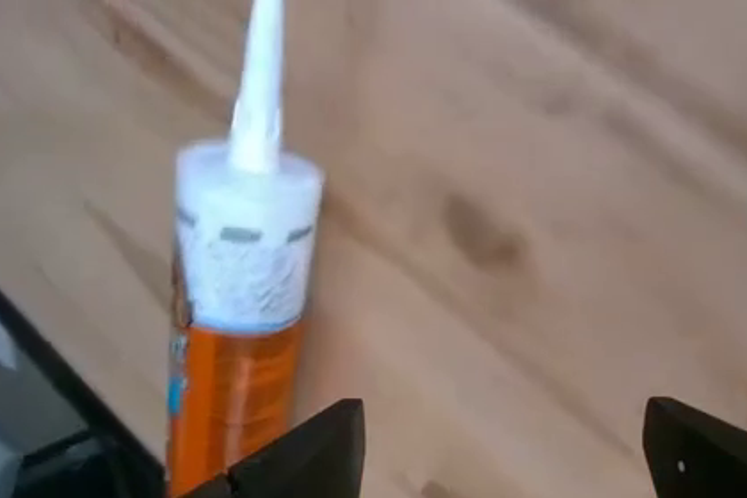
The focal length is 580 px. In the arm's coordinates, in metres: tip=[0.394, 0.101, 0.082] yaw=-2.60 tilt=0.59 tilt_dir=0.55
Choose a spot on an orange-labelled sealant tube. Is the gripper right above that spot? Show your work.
Orange-labelled sealant tube: at (249, 187)
Where the gripper would land: (661, 289)
Error right in the image ≈ -0.129 m
Error up in the image ≈ 0.028 m
Image right, in the arm's axes = (cos(yaw), sin(yaw)) = (cos(-2.60), sin(-2.60)) = (-0.857, -0.516)
Image up, in the arm's axes = (-sin(yaw), cos(yaw)) = (0.516, -0.857)
Move = error right * image right + error up * image up = -0.129 * (-0.857, -0.516) + 0.028 * (0.516, -0.857) = (0.125, 0.043) m
Goal = tip + move = (0.394, 0.101) + (0.125, 0.043) = (0.519, 0.144) m
Distance to move = sqrt(0.125^2 + 0.043^2) = 0.132 m
Lined up (within 0.02 m)? 0.132 >= 0.02, so no
